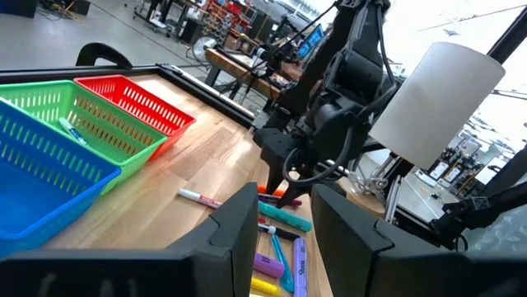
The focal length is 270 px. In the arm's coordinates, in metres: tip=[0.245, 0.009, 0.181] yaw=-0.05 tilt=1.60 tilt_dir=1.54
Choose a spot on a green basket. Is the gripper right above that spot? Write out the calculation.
Green basket: at (123, 140)
Spot straight below the gripper: below the picture
Error right in the picture ≈ -0.156 m
Error up in the picture ≈ 0.256 m
Picture right, in the arm's axes = (cos(yaw), sin(yaw)) = (cos(-0.05), sin(-0.05)) = (0.999, -0.050)
Picture up, in the arm's axes = (-sin(yaw), cos(yaw)) = (0.050, 0.999)
Move = error right * picture right + error up * picture up = -0.156 * (0.999, -0.050) + 0.256 * (0.050, 0.999) = (-0.143, 0.264) m
New position = tip + move = (0.245, 0.009) + (-0.143, 0.264) = (0.102, 0.273) m
Length of the move = sqrt((-0.143)^2 + 0.264^2) = 0.300 m
Lined up (within 0.02 m)? 0.300 >= 0.02, so no
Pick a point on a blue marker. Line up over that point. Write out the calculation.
Blue marker: at (286, 280)
Spot straight below the gripper: below the picture
Error right in the picture ≈ 0.113 m
Error up in the picture ≈ 0.165 m
Picture right, in the arm's axes = (cos(yaw), sin(yaw)) = (cos(-0.05), sin(-0.05)) = (0.999, -0.050)
Picture up, in the arm's axes = (-sin(yaw), cos(yaw)) = (0.050, 0.999)
Move = error right * picture right + error up * picture up = 0.113 * (0.999, -0.050) + 0.165 * (0.050, 0.999) = (0.121, 0.159) m
New position = tip + move = (0.245, 0.009) + (0.121, 0.159) = (0.366, 0.168) m
Length of the move = sqrt(0.121^2 + 0.159^2) = 0.200 m
Already lined up (within 0.02 m)? 0.200 >= 0.02, so no
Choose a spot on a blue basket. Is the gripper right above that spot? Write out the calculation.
Blue basket: at (55, 176)
Spot straight below the gripper: below the picture
Error right in the picture ≈ -0.167 m
Error up in the picture ≈ 0.147 m
Picture right, in the arm's axes = (cos(yaw), sin(yaw)) = (cos(-0.05), sin(-0.05)) = (0.999, -0.050)
Picture up, in the arm's axes = (-sin(yaw), cos(yaw)) = (0.050, 0.999)
Move = error right * picture right + error up * picture up = -0.167 * (0.999, -0.050) + 0.147 * (0.050, 0.999) = (-0.159, 0.155) m
New position = tip + move = (0.245, 0.009) + (-0.159, 0.155) = (0.086, 0.164) m
Length of the move = sqrt((-0.159)^2 + 0.155^2) = 0.222 m
Lined up (within 0.02 m)? 0.222 >= 0.02, so no
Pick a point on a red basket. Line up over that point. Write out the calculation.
Red basket: at (112, 87)
Spot straight below the gripper: below the picture
Error right in the picture ≈ -0.241 m
Error up in the picture ≈ 0.354 m
Picture right, in the arm's axes = (cos(yaw), sin(yaw)) = (cos(-0.05), sin(-0.05)) = (0.999, -0.050)
Picture up, in the arm's axes = (-sin(yaw), cos(yaw)) = (0.050, 0.999)
Move = error right * picture right + error up * picture up = -0.241 * (0.999, -0.050) + 0.354 * (0.050, 0.999) = (-0.223, 0.366) m
New position = tip + move = (0.245, 0.009) + (-0.223, 0.366) = (0.022, 0.375) m
Length of the move = sqrt((-0.223)^2 + 0.366^2) = 0.429 m
Already lined up (within 0.02 m)? 0.429 >= 0.02, so no
